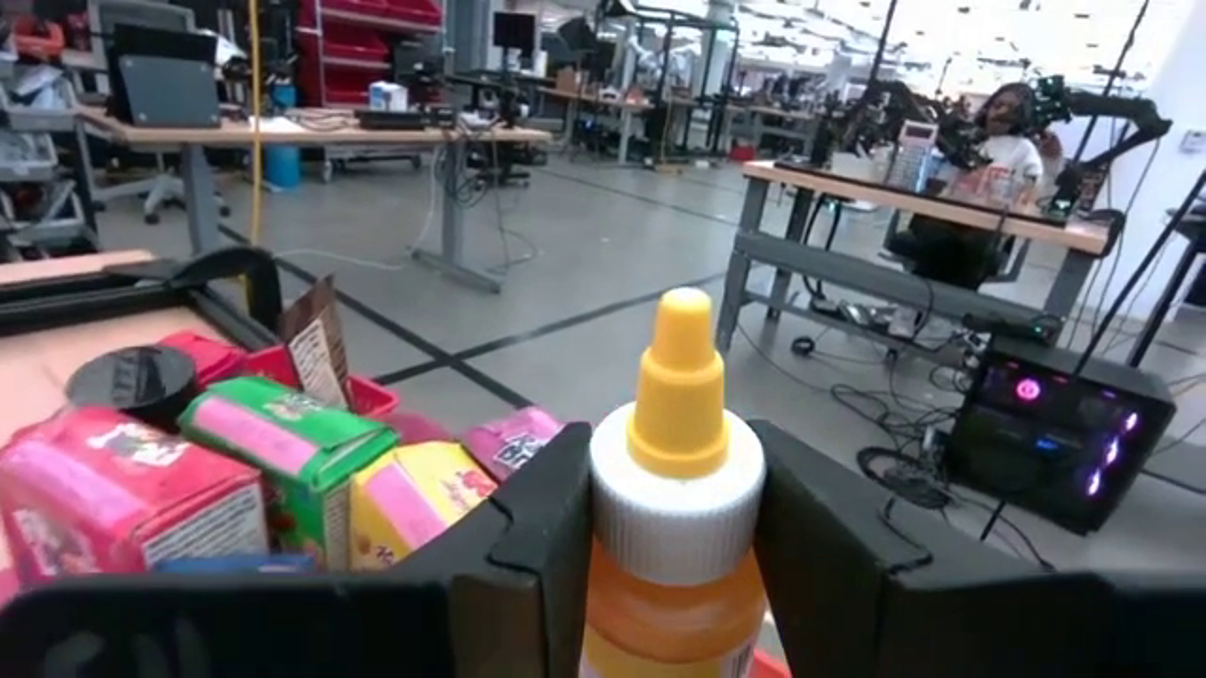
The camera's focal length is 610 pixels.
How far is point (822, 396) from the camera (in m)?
2.083
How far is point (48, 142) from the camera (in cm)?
169.0
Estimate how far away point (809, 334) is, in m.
2.490
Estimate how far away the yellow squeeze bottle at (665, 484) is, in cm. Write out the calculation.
Physical size ≈ 2.3 cm
Endpoints: (593, 481), (760, 488)
Size in the image = √((760 − 593)² + (488 − 481)²) = 167 px
Distance from the camera = focal length × physical size ÷ size in the image = 610 × 2.3 ÷ 167 = 8.4 cm
